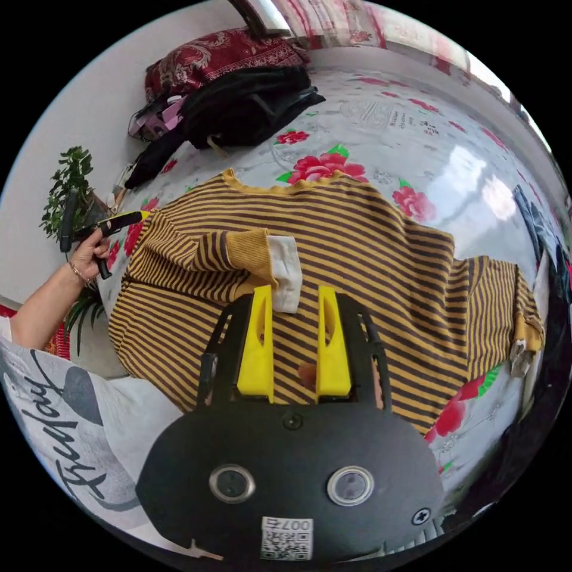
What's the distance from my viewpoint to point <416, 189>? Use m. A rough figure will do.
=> 0.25
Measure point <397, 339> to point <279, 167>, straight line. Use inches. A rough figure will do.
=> 17
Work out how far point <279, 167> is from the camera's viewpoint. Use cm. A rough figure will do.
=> 33
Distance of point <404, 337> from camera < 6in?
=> No
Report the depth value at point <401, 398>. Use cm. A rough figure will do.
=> 17
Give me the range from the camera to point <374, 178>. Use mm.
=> 272
